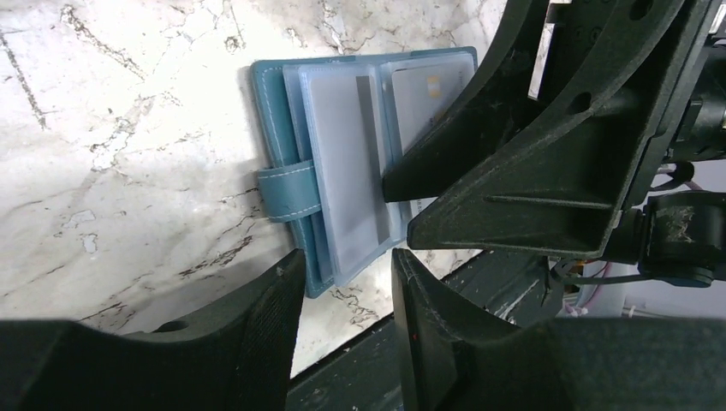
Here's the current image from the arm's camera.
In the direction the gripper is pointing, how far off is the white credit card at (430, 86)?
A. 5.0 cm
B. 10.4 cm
B
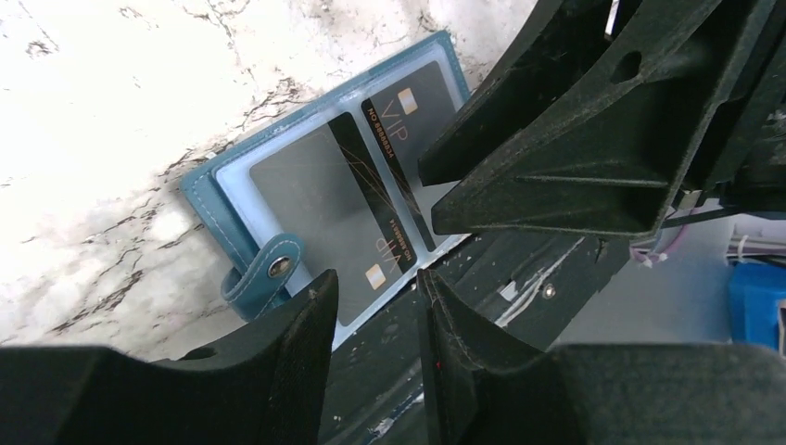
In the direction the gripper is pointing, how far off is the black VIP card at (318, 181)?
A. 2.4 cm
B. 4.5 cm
B
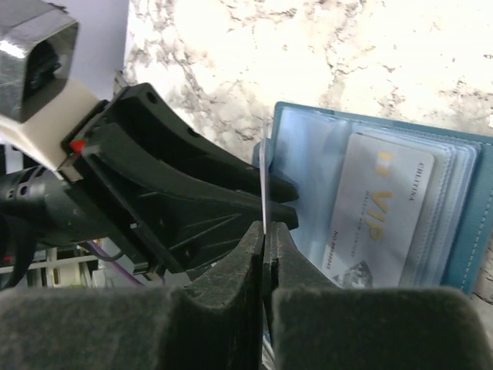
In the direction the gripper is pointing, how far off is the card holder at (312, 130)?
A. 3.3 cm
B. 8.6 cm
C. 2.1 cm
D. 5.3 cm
B
